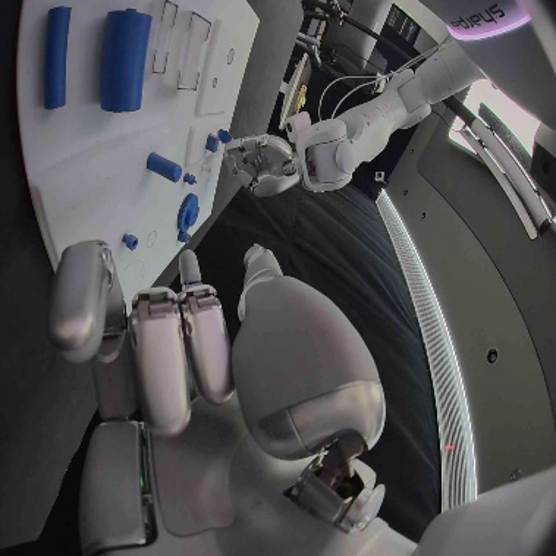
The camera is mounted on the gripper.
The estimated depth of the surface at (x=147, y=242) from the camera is 9 inches.
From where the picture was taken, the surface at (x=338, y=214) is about 71 inches away.
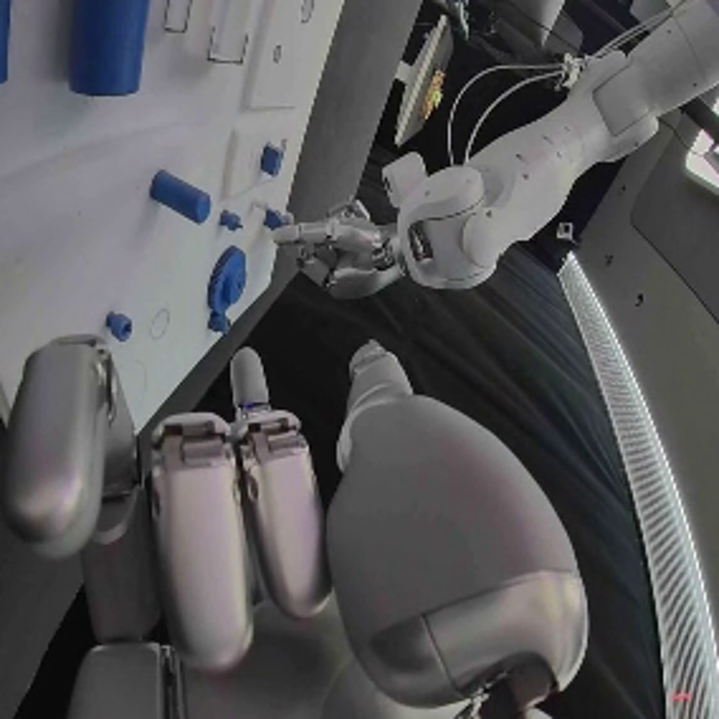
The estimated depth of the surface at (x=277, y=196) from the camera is 16 inches.
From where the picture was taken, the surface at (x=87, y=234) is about 5 inches away.
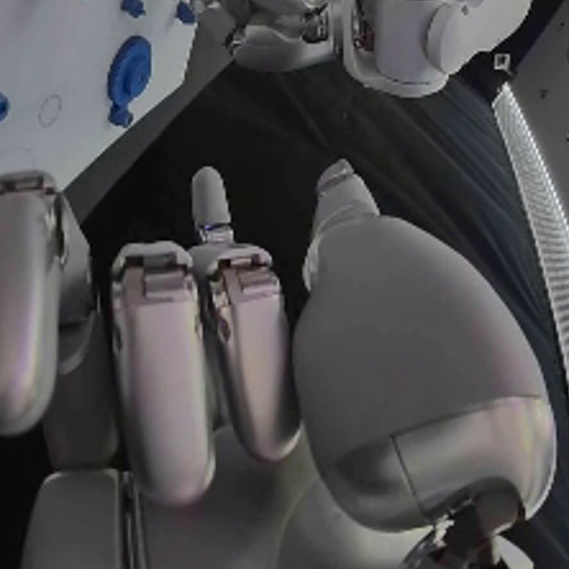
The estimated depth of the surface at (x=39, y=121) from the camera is 9 inches.
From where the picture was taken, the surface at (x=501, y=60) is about 90 inches away.
